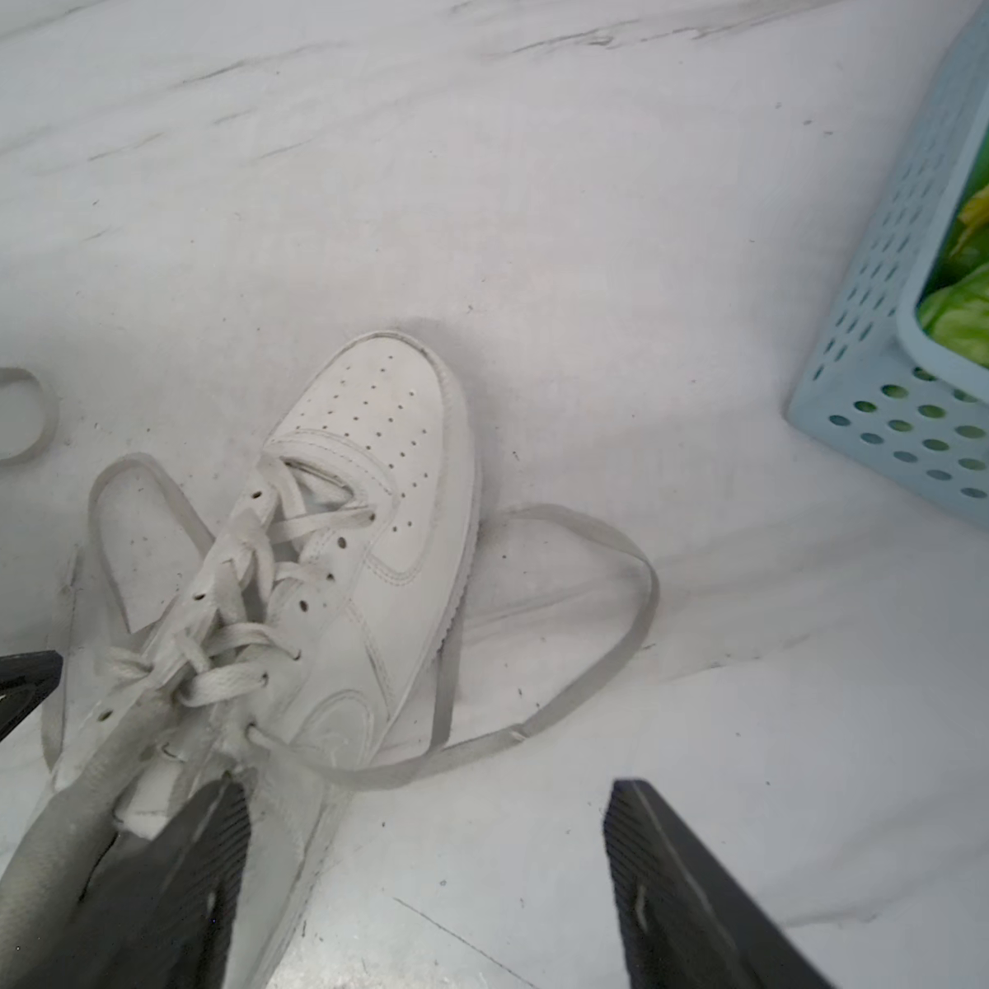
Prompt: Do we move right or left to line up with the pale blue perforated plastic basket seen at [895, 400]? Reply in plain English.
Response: Right, no doubt.

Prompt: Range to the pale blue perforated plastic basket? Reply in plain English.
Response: Roughly 8.6 inches.

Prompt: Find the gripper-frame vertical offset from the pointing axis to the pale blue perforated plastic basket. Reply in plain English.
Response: 0.8 inches up relative to the gripper axis.

